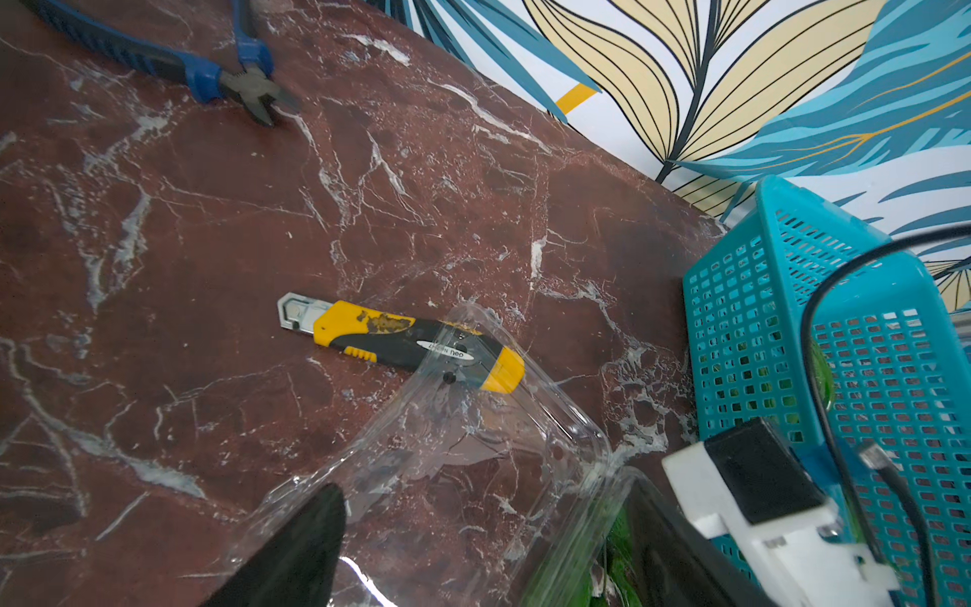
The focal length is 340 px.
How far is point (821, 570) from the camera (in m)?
0.118
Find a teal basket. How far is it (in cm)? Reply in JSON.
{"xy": [885, 334], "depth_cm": 35.9}
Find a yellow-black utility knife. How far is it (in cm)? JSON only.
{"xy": [376, 336], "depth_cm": 20.6}
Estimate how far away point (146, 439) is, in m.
0.168
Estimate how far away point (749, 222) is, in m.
0.281
